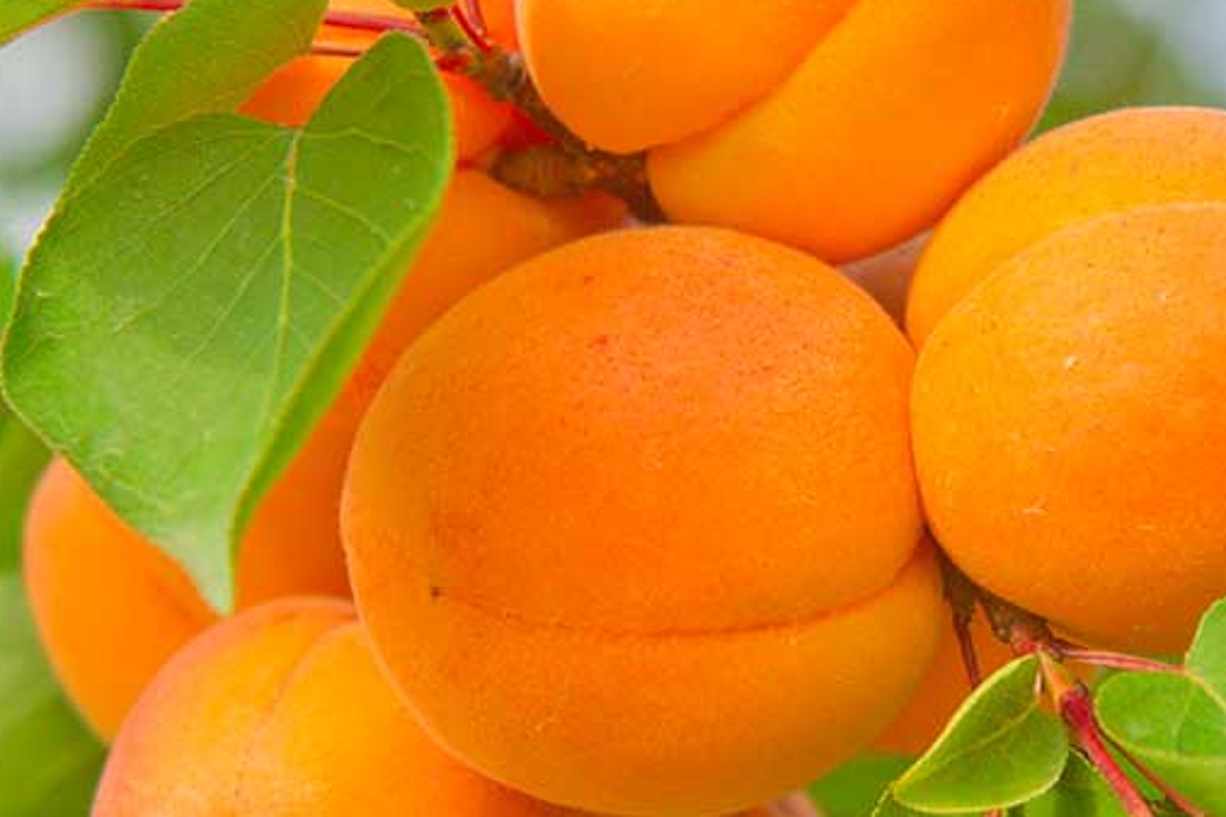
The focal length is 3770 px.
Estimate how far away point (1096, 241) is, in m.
0.269
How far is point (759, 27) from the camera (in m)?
0.281
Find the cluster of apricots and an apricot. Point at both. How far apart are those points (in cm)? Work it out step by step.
Cluster of apricots: at (711, 476), depth: about 26.7 cm
Apricot: at (650, 524), depth: about 26.7 cm
Gap across the image: about 0.6 cm
Depth gap = 26.7 - 26.7 = 0.0 cm
Straight-line distance = sqrt(gap across the image^2 + depth gap^2) = sqrt(0.6^2 + 0.0^2) = 0.6 cm
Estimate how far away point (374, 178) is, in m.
0.253
